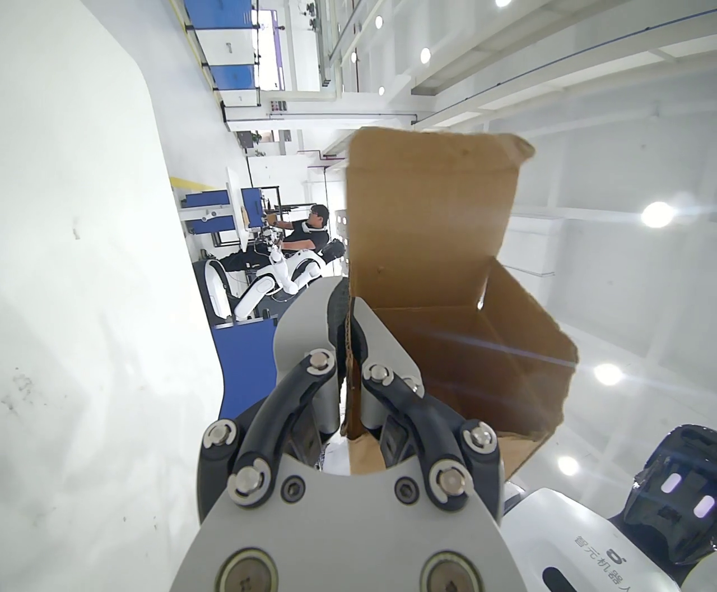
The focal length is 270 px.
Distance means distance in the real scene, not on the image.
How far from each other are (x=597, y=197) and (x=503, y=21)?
3048mm

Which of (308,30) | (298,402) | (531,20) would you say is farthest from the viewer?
(308,30)

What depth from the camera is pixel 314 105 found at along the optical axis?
579.6cm

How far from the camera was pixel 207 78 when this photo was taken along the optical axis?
4.475 meters

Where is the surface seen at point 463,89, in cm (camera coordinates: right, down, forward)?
(237.3, -441.3, 532.8)

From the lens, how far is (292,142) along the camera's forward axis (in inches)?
256.40

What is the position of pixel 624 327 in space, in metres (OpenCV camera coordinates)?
(4.000, 0.359, 3.638)

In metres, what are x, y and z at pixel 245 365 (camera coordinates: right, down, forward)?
(-0.398, 0.239, 1.021)

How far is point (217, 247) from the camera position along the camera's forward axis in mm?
3596

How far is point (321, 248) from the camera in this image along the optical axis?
2.646m

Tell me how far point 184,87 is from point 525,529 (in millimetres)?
4664

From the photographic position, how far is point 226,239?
379.0 cm

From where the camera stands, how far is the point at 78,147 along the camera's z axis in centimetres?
22.3

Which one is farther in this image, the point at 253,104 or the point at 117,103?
the point at 253,104

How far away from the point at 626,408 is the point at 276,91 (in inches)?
329.09

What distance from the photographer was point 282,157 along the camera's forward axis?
642.2 cm

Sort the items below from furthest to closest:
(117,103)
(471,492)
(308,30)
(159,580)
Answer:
1. (308,30)
2. (117,103)
3. (159,580)
4. (471,492)

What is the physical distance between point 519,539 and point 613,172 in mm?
5445

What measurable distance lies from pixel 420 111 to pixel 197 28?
191.25 inches

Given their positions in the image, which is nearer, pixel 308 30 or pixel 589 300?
pixel 589 300

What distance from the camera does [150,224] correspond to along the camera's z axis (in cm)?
35.7

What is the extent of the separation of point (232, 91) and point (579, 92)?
6.027 metres

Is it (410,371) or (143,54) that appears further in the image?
(143,54)
